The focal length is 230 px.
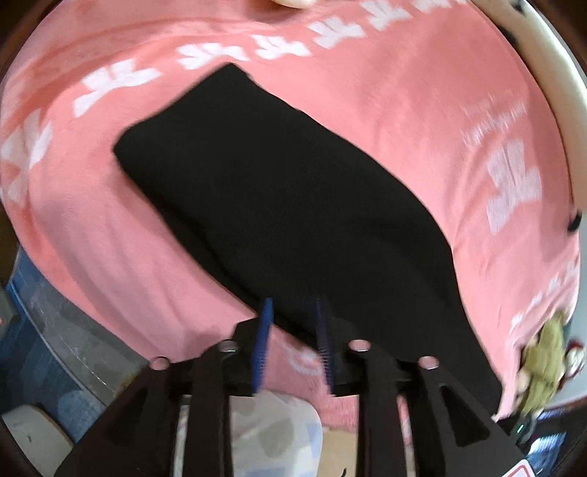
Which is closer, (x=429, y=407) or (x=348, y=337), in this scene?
(x=429, y=407)

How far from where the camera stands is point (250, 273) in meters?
0.18

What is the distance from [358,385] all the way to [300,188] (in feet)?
0.54

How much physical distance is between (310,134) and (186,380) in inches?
9.17

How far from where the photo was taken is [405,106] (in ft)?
1.21

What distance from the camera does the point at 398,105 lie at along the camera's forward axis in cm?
36.9

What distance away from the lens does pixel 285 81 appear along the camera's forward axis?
1.004ft

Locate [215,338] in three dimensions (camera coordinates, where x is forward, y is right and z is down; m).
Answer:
(0.179, -0.067, 0.079)

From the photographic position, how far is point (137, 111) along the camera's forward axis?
0.528 ft

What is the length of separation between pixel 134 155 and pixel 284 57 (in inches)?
14.03

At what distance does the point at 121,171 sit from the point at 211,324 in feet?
0.51

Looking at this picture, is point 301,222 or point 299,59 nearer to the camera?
point 301,222

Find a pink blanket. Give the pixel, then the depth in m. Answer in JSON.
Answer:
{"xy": [385, 102], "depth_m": 0.365}

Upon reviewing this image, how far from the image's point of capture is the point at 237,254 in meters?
0.17

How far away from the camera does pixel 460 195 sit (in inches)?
17.04

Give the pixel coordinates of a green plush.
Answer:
(543, 367)

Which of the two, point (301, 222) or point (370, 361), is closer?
point (370, 361)

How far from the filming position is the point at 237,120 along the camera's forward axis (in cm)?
18.1

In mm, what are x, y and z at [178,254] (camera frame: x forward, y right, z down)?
(170, -93, 6)
